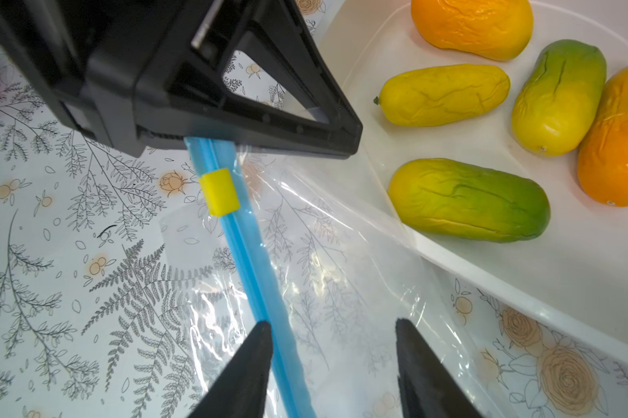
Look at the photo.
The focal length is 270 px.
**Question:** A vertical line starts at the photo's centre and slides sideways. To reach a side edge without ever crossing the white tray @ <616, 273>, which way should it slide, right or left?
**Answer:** left

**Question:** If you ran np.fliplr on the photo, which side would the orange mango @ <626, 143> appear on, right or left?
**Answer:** left

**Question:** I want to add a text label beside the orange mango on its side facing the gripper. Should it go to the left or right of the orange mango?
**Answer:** left

